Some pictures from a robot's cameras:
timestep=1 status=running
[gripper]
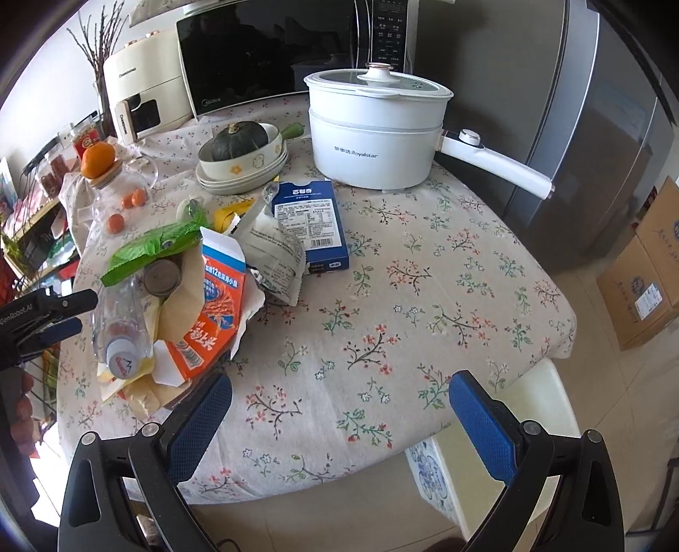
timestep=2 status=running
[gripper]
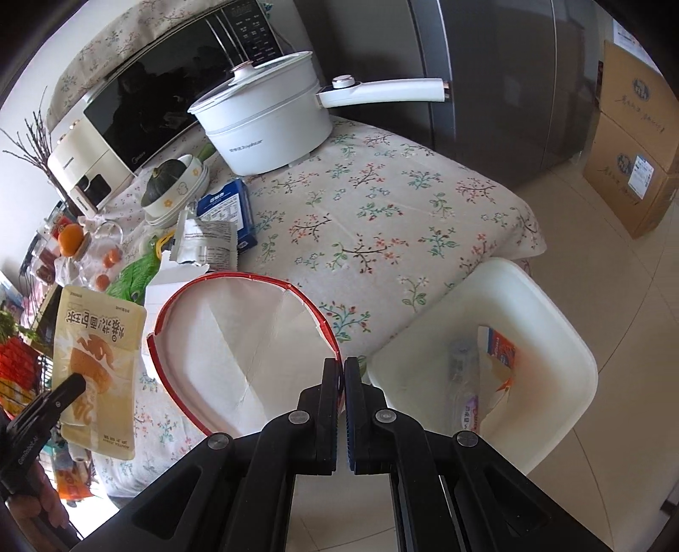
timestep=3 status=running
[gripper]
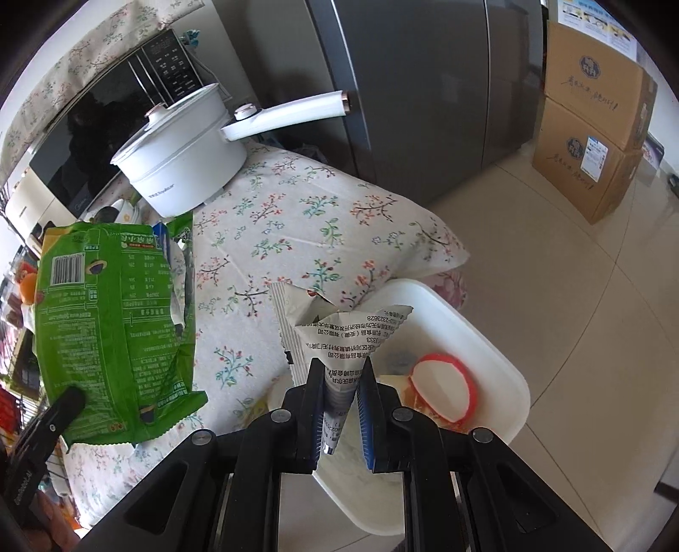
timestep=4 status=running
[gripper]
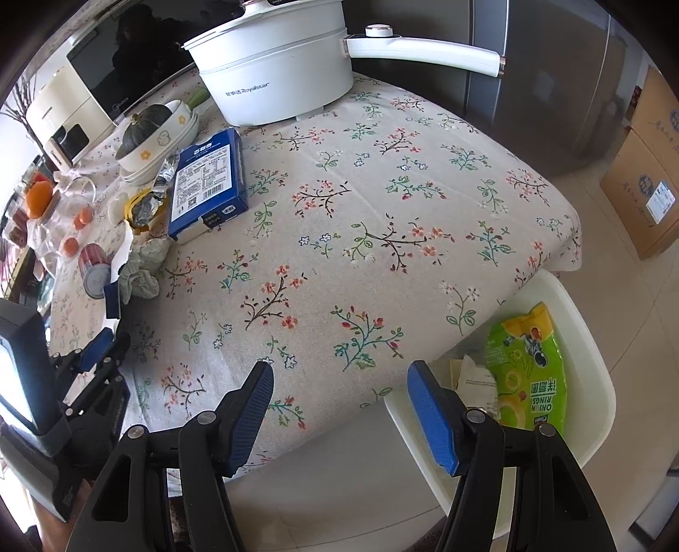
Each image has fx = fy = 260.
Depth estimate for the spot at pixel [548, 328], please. 23cm
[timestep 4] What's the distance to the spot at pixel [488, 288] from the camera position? 17cm
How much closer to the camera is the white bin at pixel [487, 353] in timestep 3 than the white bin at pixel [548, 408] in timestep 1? 5cm
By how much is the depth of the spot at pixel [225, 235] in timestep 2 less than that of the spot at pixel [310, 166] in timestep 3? 6cm
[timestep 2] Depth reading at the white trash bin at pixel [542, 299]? 24cm
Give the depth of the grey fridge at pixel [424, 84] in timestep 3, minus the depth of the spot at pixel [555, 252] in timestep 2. -15cm
